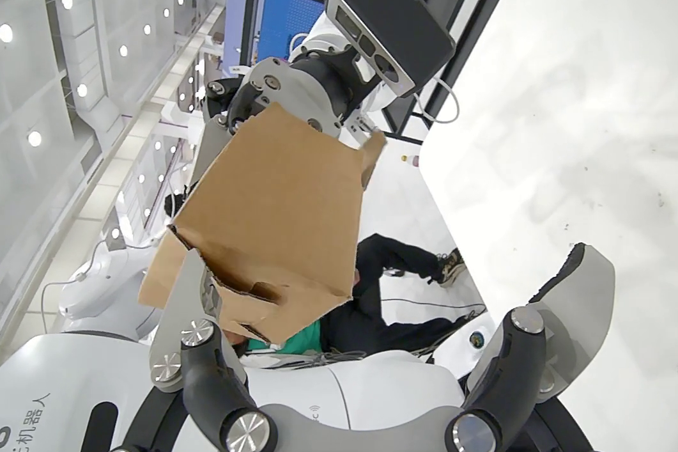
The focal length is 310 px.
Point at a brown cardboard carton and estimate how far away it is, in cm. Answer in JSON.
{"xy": [269, 217], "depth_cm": 13.8}
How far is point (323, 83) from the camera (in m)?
0.220
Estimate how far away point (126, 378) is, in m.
0.329
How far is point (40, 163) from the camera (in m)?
3.277
